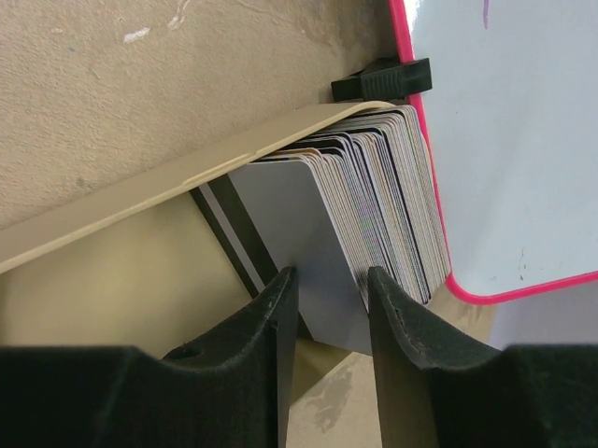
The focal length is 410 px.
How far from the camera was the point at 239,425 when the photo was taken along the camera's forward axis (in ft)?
0.20

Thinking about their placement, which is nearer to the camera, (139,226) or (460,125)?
(139,226)

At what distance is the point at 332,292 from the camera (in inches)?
5.87

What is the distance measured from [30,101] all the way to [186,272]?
0.247 feet

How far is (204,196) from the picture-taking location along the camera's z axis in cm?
15.8

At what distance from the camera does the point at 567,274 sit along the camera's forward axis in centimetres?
20.3

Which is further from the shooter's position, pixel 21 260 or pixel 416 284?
pixel 416 284

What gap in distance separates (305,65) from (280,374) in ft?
0.46

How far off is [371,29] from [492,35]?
2.35 inches

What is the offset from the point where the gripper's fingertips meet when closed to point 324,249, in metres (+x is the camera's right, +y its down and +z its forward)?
(-0.003, -0.009, -0.009)

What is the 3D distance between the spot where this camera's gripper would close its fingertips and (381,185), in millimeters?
36

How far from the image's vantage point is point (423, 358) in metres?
0.06

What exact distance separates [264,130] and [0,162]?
0.08 metres

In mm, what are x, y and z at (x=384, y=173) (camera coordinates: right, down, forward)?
(31, -18, 143)

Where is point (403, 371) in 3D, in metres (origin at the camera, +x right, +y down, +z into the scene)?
(0.017, 0.025, 0.065)

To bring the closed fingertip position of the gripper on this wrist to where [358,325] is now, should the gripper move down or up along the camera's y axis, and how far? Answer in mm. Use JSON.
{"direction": "down", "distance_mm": 20}

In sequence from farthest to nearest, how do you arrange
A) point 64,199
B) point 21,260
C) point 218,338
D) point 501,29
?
point 501,29 → point 64,199 → point 21,260 → point 218,338

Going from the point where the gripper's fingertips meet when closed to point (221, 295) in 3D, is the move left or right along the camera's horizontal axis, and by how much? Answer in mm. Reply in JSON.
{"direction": "left", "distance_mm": 45}

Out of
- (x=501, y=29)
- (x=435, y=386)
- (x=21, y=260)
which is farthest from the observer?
(x=501, y=29)

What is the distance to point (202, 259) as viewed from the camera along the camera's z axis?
16.7 centimetres

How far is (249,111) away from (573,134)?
0.486 feet

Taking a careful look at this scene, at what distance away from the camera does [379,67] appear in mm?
177

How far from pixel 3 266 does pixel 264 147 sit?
75 mm

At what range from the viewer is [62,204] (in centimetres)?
14.0

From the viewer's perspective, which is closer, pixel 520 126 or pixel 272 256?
pixel 272 256

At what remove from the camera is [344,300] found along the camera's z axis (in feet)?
0.48

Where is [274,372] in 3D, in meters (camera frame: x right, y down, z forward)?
(-0.005, 0.031, 0.084)
